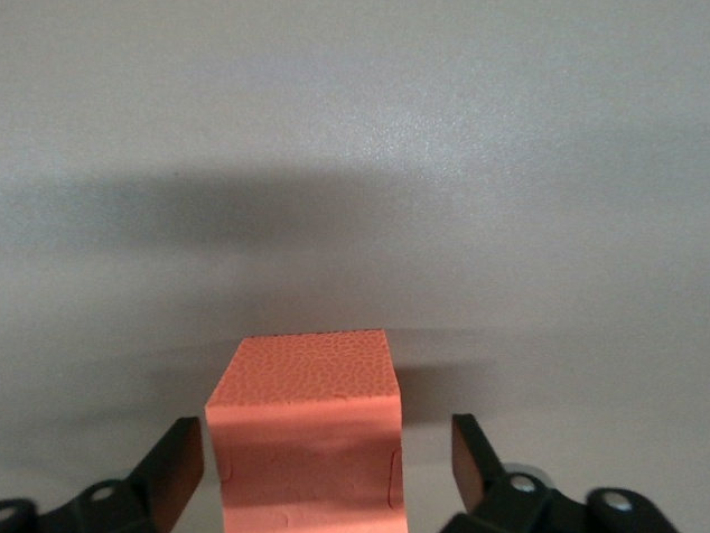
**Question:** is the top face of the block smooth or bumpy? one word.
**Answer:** bumpy

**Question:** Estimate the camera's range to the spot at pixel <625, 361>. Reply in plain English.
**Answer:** Close to 7 inches.

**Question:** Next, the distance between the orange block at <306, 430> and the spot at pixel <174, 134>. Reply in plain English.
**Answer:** I get 5 inches.

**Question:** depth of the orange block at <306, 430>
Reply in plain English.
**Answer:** 5 inches or so.

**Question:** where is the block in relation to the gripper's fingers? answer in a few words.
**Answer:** between the two fingers

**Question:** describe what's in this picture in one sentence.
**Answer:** an orange block with a textured top sits on a plain grey surface between the two black fingers of a gripper.

